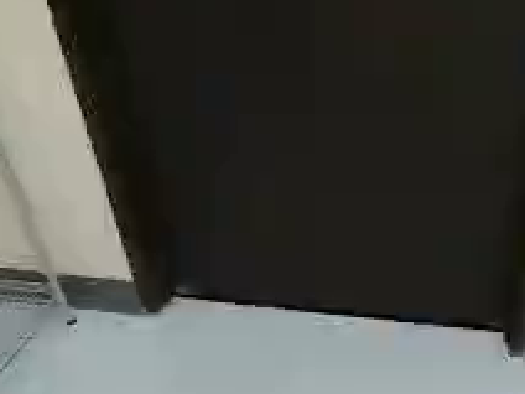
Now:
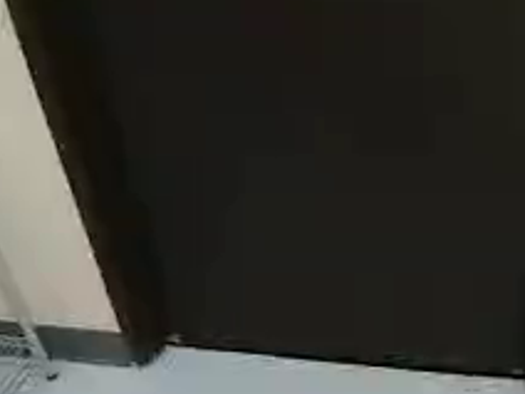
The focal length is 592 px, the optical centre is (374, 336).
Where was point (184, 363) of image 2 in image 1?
[190, 312]
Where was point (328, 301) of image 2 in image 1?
[321, 254]
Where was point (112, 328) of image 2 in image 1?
[126, 278]
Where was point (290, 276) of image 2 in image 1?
[287, 230]
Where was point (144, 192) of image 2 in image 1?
[157, 149]
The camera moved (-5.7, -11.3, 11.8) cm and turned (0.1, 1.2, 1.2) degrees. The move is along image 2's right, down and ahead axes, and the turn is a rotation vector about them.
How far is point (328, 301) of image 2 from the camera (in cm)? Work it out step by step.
In image 1: (321, 254)
Lens distortion: small
With the camera's turn undone = (321, 254) rotated by (-0.1, -1.2, -1.2) degrees = (307, 256)
Disparity in y = 256 - 301 = -45 px
Pixels from centre = 256 - 336 = -80 px
Depth = (focal length * move down - pixels from centre * move ahead) / disparity = (592 * (-11.3) - (-80) * 11.8) / (-45) = (-6689.6 - (-944)) / (-45) = -5745.6 / (-45) = 127.7 cm
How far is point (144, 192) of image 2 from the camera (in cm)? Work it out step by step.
In image 1: (157, 149)
Lens distortion: small
With the camera's turn undone = (157, 149) rotated by (-0.1, -1.2, -1.2) degrees = (139, 153)
Disparity in y = 153 - 192 = -39 px
Pixels from centre = 153 - 336 = -183 px
Depth = (focal length * move down - pixels from centre * move ahead) / disparity = (592 * (-11.3) - (-183) * 11.8) / (-39) = (-6689.6 - (-2159.4)) / (-39) = -4530.2 / (-39) = 116.2 cm
